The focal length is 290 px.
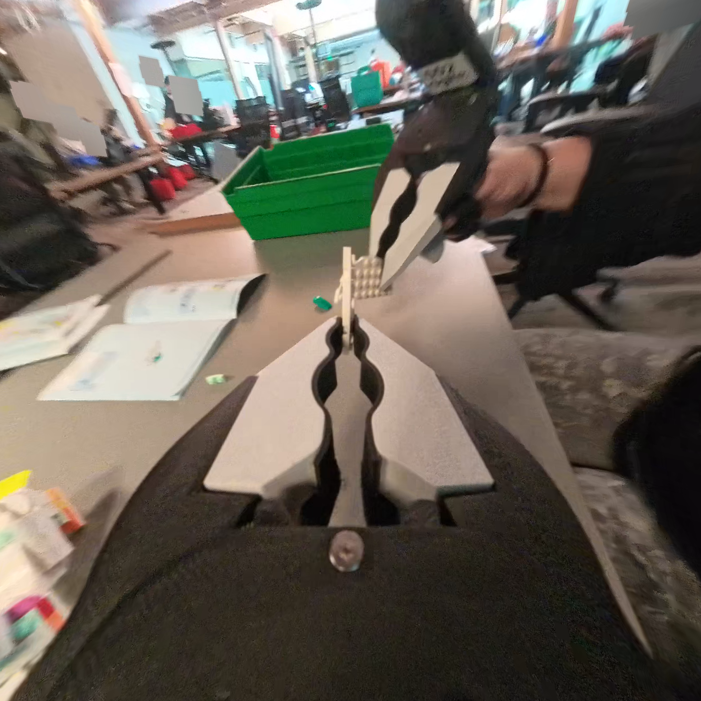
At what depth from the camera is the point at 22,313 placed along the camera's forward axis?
1.652 feet

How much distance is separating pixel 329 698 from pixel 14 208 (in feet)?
7.78

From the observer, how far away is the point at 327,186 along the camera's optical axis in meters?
0.47

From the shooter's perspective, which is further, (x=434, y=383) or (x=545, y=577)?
(x=434, y=383)

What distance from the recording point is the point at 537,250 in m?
0.28

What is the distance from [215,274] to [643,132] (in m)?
0.53

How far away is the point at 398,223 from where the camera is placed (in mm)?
245

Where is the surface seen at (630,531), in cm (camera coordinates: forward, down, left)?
(21.9, 13.5, -20.9)

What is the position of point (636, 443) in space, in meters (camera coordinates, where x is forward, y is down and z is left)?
(0.278, 0.087, -0.271)

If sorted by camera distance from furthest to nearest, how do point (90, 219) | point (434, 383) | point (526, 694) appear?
1. point (90, 219)
2. point (434, 383)
3. point (526, 694)

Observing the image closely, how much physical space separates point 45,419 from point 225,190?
0.42m

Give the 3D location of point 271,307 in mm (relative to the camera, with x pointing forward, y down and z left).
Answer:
(376, -54, 101)

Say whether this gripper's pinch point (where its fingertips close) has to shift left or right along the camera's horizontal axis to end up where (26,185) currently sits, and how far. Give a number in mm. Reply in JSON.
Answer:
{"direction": "left", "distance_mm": 1677}

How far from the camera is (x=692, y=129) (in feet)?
0.71

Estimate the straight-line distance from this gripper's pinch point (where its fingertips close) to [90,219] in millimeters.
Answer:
6633

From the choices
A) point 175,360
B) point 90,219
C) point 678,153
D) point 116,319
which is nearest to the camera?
point 678,153

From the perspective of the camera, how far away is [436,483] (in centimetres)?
6.5

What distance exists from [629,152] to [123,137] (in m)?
6.84

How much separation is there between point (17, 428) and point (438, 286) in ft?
1.50

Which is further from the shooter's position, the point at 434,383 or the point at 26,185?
the point at 26,185

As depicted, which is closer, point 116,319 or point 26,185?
point 116,319

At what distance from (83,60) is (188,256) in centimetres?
744.2

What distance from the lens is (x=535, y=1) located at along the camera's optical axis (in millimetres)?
4121

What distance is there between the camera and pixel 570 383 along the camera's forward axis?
1.143 feet

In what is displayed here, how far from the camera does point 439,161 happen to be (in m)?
0.23

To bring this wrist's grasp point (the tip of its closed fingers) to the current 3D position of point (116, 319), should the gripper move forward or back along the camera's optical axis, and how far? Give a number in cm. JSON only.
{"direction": "forward", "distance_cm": 27.5}

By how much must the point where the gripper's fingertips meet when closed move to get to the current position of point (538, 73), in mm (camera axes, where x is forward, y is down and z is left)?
(3155, -3103, -2116)
